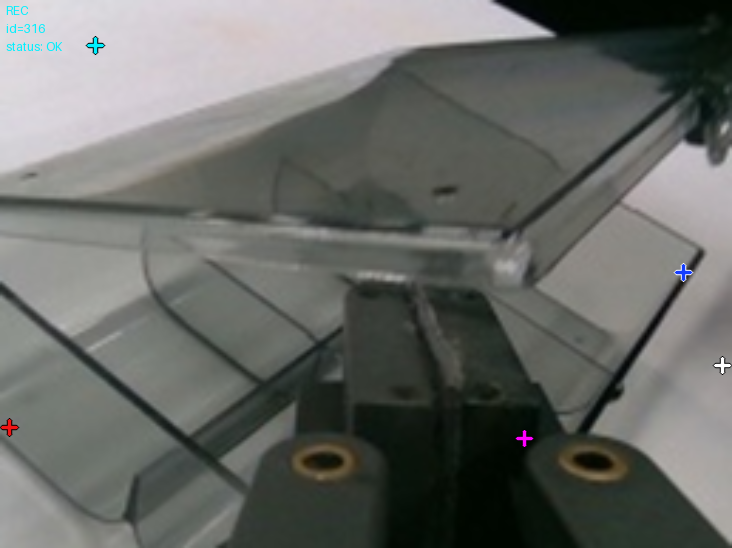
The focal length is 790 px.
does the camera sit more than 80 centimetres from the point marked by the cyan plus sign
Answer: No
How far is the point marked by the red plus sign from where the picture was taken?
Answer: Approx. 17.0 centimetres
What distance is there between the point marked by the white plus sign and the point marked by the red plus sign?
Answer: Approx. 24.2 centimetres
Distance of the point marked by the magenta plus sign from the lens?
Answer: Approx. 7.9 centimetres
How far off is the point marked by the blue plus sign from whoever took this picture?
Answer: Approx. 33.9 centimetres
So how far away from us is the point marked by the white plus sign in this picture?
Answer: Approx. 29.0 centimetres
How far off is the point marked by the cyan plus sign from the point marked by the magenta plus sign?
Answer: Approx. 31.2 centimetres
